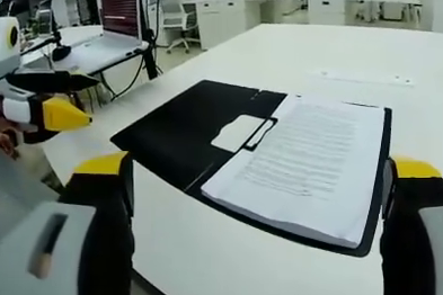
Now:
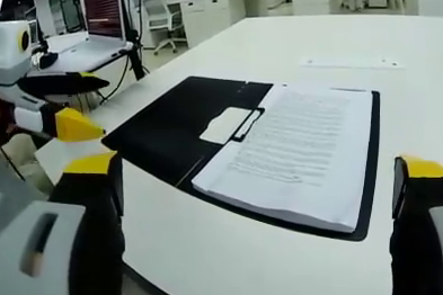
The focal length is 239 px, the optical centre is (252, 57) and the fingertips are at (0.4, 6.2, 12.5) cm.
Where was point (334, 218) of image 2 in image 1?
[339, 234]
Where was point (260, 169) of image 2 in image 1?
[270, 180]
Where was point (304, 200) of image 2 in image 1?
[312, 214]
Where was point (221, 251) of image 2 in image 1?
[226, 259]
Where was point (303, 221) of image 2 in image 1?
[309, 234]
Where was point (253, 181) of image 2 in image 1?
[262, 192]
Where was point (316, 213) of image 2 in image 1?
[322, 227]
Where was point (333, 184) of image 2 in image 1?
[340, 199]
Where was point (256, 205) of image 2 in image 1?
[264, 216]
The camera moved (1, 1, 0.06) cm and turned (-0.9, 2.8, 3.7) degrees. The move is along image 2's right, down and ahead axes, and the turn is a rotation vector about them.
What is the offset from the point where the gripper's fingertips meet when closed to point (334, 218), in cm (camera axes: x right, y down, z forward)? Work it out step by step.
In image 1: (339, 234)
Lens distortion: too large to triangulate
Depth by eye ≈ 20.2 cm
Right of the camera ≈ 8.7 cm
Down from the camera ≈ 17.3 cm
From the fingertips = (right, down, depth) - fingertips = (8.7, 17.3, 20.2) - (0.4, 6.2, 12.5) = (8.3, 11.1, 7.7) cm
Would closing now pinch that exact spot? no
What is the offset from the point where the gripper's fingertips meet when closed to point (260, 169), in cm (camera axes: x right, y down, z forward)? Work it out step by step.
In image 1: (270, 180)
Lens distortion: too large to triangulate
Depth by eye ≈ 29.4 cm
Right of the camera ≈ 1.1 cm
Down from the camera ≈ 14.9 cm
From the fingertips = (right, down, depth) - fingertips = (1.1, 14.9, 29.4) - (0.4, 6.2, 12.5) = (0.7, 8.7, 16.9) cm
Would closing now pinch that exact spot? no
